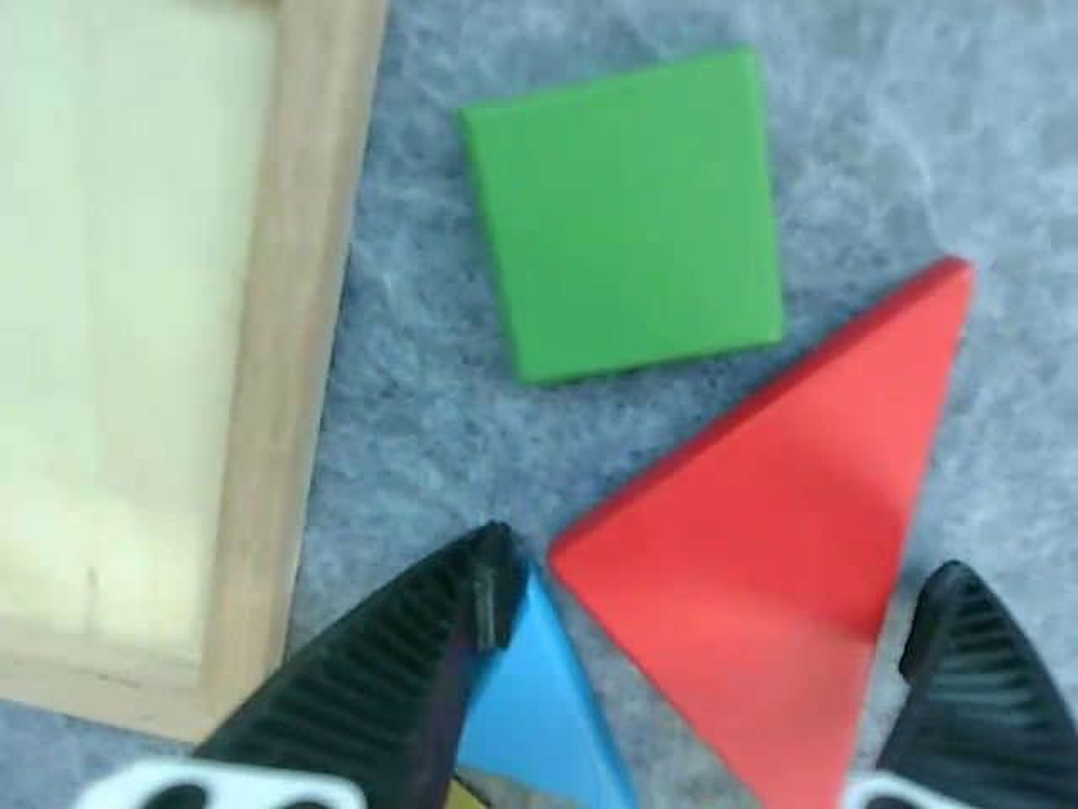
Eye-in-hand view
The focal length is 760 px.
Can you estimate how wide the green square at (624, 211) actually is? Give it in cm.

3.4 cm

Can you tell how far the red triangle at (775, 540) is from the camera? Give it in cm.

10.4 cm

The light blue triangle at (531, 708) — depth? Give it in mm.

114 mm

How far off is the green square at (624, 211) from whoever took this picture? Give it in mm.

91 mm

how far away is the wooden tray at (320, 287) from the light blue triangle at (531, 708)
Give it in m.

0.068 m

